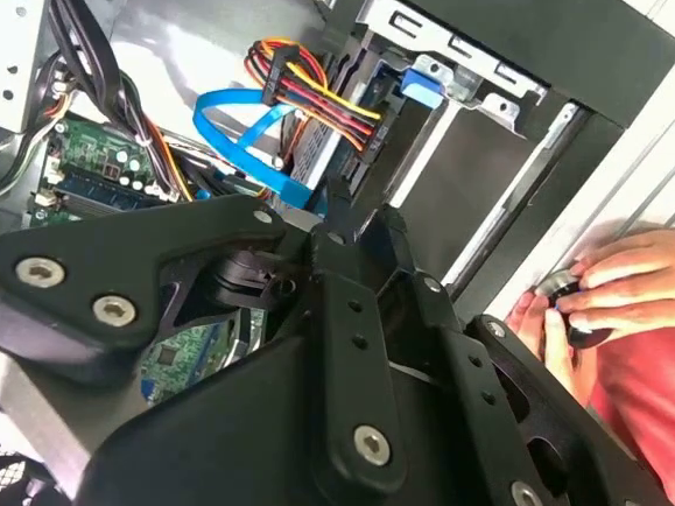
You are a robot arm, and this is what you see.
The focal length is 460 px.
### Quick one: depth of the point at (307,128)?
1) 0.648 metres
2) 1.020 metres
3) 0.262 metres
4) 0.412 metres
3

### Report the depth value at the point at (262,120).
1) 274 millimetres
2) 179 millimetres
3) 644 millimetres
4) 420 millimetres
1

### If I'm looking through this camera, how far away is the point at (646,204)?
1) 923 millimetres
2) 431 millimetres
2

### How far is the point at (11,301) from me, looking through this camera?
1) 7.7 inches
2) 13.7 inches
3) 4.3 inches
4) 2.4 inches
4

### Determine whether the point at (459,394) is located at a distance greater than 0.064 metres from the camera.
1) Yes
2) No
1

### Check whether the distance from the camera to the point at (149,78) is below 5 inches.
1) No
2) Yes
1

